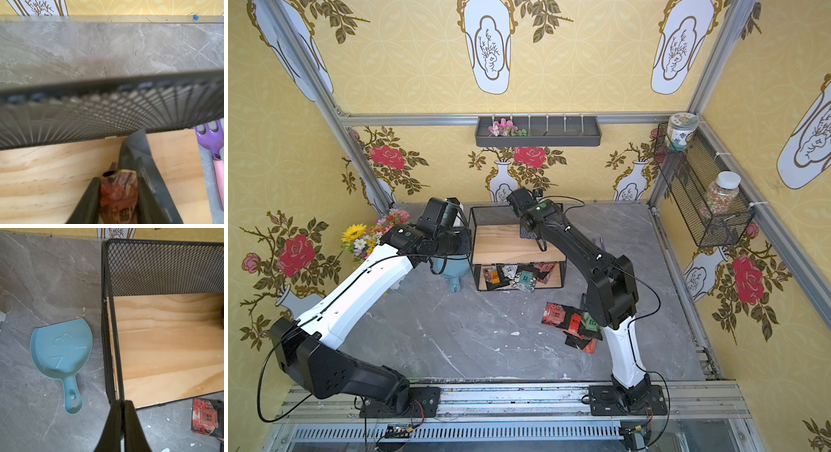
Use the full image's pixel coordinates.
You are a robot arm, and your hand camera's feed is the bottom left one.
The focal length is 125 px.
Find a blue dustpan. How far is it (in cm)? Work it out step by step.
Location: (60, 346)
Endpoints: (56, 324), (77, 412)
Span in the image = sqrt((77 - 56)^2 + (412 - 324)^2) = 90 px
Actual span: about 20.6 cm
Depth = focal length * actual span / span in the image = 125 * 20.6 / 90 = 28.6 cm
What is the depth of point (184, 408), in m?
0.334
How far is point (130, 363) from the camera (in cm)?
16.4
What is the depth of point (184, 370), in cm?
17.4
